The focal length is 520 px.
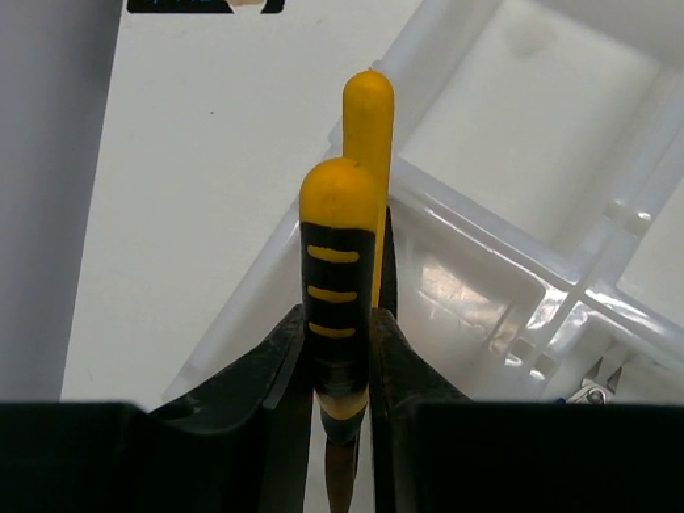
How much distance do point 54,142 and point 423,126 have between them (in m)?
0.248

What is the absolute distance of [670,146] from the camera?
0.650ft

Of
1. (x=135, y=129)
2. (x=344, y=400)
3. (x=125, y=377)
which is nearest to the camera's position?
(x=344, y=400)

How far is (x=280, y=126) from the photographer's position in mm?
321

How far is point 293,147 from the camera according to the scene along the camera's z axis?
0.317 meters

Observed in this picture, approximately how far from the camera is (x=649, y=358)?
0.197 m

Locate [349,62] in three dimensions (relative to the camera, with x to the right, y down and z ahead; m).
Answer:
(0.005, -0.119, 0.317)

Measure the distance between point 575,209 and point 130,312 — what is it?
0.886ft

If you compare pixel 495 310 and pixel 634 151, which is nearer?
pixel 634 151

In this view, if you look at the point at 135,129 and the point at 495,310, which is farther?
the point at 135,129

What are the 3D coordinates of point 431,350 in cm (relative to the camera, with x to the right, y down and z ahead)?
(5.0, 5.2, 28.3)

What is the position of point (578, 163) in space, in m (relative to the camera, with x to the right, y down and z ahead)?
(0.131, -0.051, 0.279)

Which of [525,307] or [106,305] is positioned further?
[106,305]

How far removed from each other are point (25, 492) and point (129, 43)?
14.80 inches

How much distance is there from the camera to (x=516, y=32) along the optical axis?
29.6 centimetres

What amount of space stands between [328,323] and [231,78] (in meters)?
0.266

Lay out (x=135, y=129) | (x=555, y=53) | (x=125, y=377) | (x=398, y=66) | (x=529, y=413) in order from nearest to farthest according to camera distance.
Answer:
(x=529, y=413), (x=398, y=66), (x=555, y=53), (x=125, y=377), (x=135, y=129)

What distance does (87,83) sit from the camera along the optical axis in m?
0.377

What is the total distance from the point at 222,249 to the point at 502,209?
0.167 metres

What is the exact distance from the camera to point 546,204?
0.918 ft

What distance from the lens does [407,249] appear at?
293mm

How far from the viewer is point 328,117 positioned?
31.5 centimetres

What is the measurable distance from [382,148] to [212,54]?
10.72 inches
